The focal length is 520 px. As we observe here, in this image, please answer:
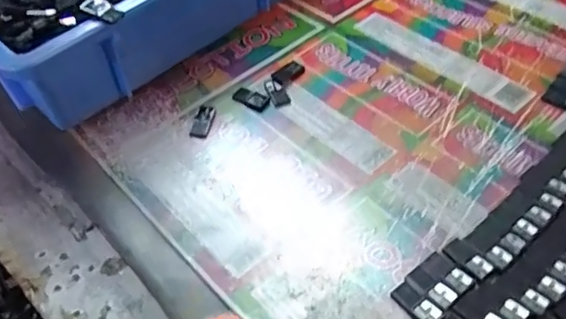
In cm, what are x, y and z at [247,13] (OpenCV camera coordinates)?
(-3.2, -13.1, 46.9)

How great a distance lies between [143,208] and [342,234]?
13.0 centimetres

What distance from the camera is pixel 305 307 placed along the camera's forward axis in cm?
28.3

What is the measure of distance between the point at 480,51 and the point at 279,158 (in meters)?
0.199

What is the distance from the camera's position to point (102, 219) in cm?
33.1

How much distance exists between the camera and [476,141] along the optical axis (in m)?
0.362

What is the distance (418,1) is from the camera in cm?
48.1

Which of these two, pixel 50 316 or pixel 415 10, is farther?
pixel 415 10

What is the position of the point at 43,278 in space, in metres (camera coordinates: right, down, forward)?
(-0.145, 0.072, 0.306)

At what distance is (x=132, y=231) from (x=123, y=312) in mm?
55

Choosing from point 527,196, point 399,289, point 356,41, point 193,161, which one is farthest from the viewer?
point 356,41

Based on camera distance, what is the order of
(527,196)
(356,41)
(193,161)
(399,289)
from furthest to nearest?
1. (356,41)
2. (193,161)
3. (527,196)
4. (399,289)

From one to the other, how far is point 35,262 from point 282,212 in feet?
0.511

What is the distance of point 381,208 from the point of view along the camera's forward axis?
328 millimetres

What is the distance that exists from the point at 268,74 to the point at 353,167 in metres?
0.115

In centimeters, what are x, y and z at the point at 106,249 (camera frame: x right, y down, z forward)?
(-11.0, 5.6, 31.7)

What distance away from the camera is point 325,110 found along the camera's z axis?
39.0 cm

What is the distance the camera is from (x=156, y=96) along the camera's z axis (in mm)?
410

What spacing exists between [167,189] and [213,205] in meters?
0.037

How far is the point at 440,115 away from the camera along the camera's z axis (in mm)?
381

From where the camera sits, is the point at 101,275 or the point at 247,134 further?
the point at 247,134

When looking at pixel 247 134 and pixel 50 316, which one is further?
pixel 247 134

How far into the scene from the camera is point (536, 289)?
0.929 feet
